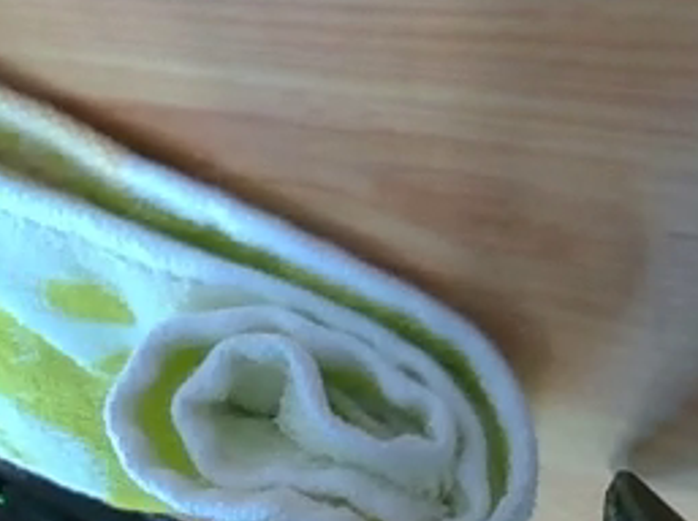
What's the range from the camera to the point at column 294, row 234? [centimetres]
It's about 12.2 centimetres away.

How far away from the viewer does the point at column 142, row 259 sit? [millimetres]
Approximately 129 millimetres.

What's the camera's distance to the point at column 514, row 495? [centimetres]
About 12.3 centimetres from the camera.

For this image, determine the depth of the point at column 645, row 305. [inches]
I'd say 4.0 inches.

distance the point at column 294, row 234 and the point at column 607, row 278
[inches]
Around 1.5 inches.

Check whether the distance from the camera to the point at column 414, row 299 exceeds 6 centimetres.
Yes.

